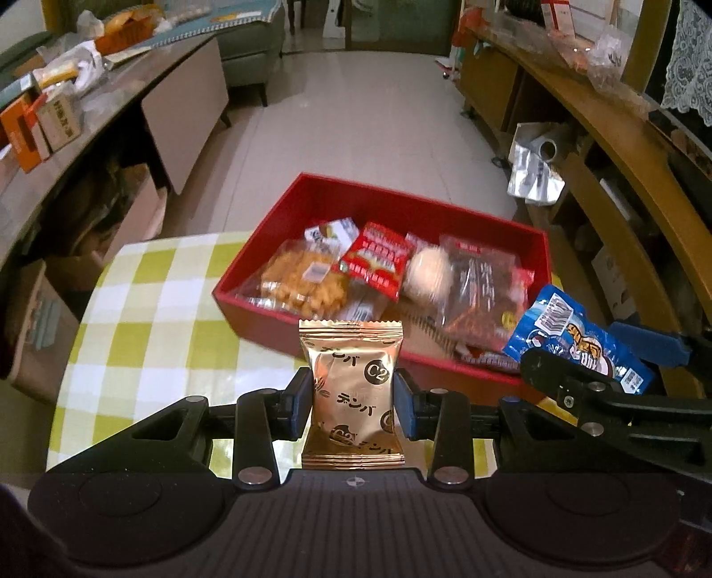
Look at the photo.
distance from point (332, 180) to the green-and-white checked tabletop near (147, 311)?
My estimate is 25.9 cm.

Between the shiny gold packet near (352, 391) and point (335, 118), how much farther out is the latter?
Roughly 95.0 cm.

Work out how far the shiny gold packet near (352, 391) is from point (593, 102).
~74.5 cm

